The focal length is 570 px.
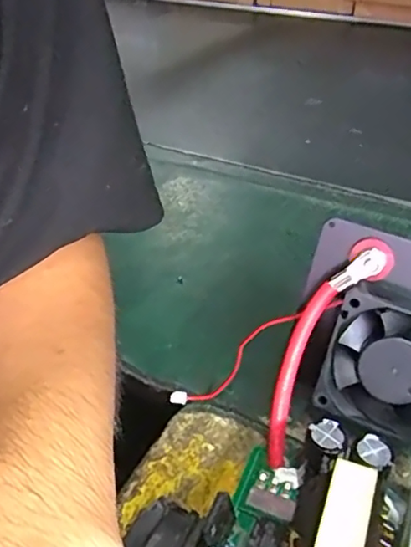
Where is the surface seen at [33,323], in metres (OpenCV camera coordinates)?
(-0.076, 0.021, 0.253)

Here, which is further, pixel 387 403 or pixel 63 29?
pixel 387 403

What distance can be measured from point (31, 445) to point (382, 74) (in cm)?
122.4

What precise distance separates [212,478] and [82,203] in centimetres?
14.2

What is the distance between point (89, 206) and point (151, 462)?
4.99 inches

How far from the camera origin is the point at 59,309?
26.2 cm

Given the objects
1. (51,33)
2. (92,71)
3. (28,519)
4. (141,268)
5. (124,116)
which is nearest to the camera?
(28,519)

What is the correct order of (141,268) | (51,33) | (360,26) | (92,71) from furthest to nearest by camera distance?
1. (360,26)
2. (141,268)
3. (92,71)
4. (51,33)

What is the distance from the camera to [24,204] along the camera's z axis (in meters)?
0.25

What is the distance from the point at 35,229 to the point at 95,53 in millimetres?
83

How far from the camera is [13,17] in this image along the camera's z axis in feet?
0.60

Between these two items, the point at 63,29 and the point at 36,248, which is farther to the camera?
the point at 36,248

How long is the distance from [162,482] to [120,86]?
184mm

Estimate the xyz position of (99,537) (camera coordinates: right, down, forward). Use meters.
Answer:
(-0.032, 0.078, 0.178)

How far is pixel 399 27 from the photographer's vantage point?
114.0 centimetres

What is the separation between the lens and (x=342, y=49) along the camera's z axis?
125.3 centimetres

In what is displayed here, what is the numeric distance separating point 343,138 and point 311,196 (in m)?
0.72

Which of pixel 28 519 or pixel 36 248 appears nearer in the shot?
pixel 28 519

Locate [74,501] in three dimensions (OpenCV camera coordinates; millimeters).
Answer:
(-41, 70, 184)

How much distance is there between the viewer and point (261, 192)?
0.52 meters

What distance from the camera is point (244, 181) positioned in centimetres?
53.8

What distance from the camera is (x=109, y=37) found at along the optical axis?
236mm

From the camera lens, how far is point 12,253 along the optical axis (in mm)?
262
